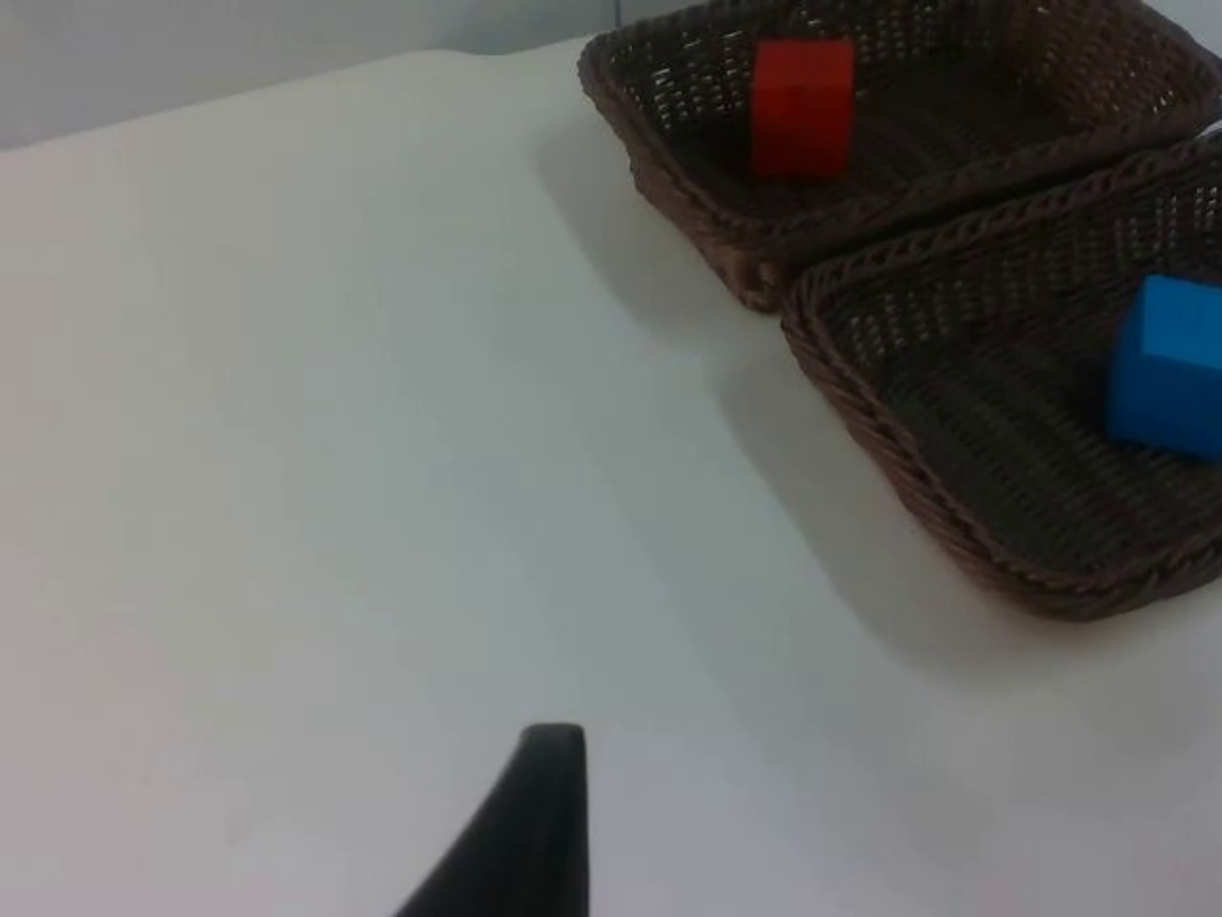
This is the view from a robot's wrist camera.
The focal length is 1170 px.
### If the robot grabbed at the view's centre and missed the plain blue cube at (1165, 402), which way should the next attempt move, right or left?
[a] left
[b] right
b

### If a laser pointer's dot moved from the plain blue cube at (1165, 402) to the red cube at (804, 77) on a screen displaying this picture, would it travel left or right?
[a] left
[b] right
a

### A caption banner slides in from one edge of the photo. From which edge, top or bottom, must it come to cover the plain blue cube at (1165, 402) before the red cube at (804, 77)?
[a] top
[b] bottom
b

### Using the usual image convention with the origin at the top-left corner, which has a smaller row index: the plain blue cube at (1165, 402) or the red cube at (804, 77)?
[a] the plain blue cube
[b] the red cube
b

